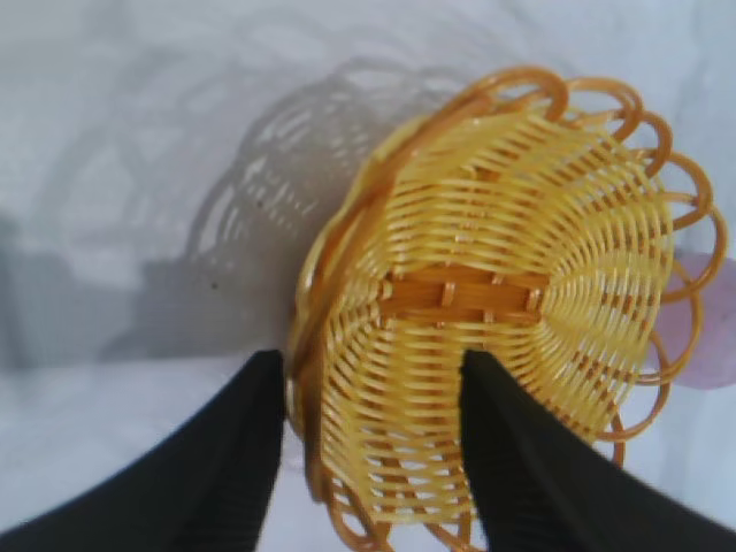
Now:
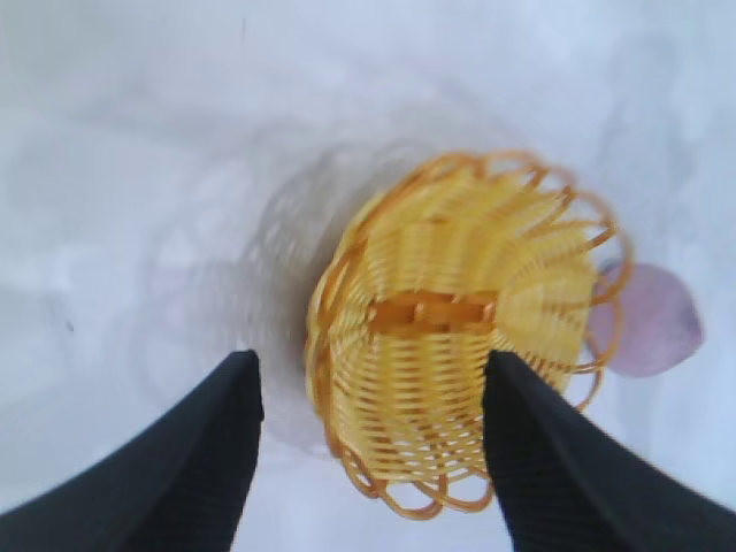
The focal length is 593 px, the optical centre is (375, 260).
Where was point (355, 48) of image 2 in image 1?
out of view
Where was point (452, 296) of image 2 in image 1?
[492, 275]
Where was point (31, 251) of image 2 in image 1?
out of view
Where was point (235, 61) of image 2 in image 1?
out of view
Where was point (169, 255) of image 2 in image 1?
[97, 186]
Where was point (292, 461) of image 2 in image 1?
hidden
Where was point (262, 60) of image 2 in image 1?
out of view
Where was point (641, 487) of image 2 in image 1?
on the gripper
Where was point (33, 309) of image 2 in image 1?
out of view
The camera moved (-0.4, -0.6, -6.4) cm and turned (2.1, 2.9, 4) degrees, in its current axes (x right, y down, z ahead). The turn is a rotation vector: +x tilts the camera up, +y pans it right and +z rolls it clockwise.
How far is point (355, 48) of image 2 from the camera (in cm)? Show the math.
In image 1: out of view, so can't triangulate
Depth ≈ 24.9 cm
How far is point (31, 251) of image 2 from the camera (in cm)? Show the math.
In image 1: out of view, so can't triangulate
Depth ≈ 17.4 cm
